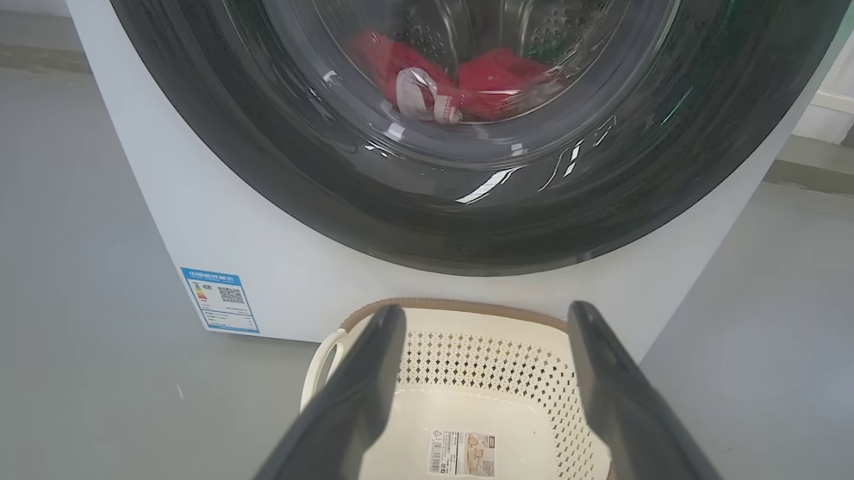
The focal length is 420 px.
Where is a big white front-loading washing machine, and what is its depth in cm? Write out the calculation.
Position in the image: (476, 123)
Edge pixels: (126, 151), (777, 151)
Apparent size = 777 - 126 = 651 px
Physical size ~ 60.7 cm
Depth = focal length * physical size / apparent size = 420 * 60.7 / 651 = 39.2 cm
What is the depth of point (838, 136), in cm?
147.4
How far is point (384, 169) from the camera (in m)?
0.37
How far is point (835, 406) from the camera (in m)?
0.67
